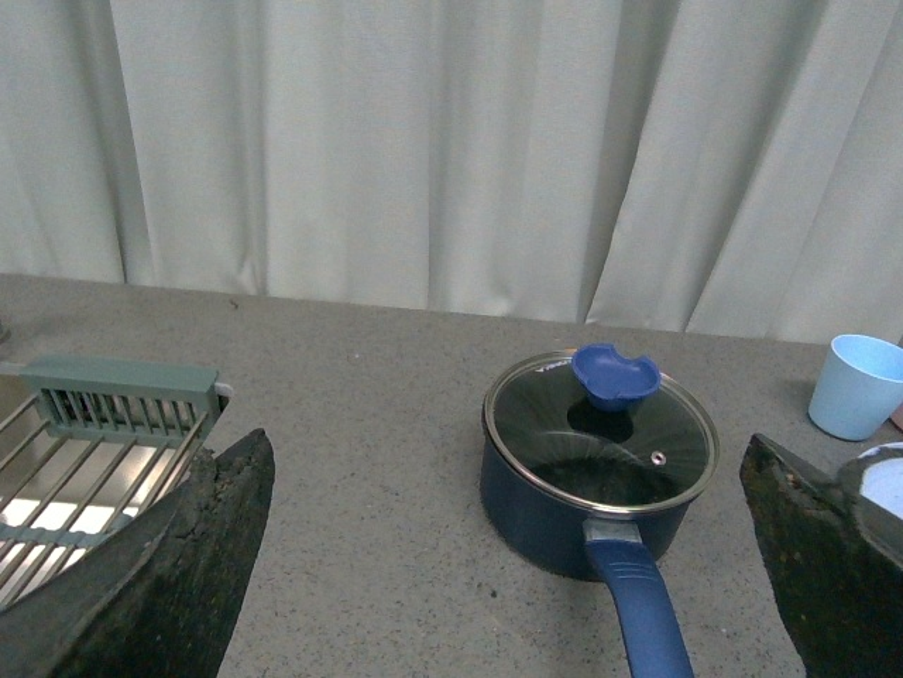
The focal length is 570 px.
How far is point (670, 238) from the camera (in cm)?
63.3
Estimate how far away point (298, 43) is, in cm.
55.4
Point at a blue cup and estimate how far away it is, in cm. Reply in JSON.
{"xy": [857, 394], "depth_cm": 52.2}
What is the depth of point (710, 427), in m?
0.42
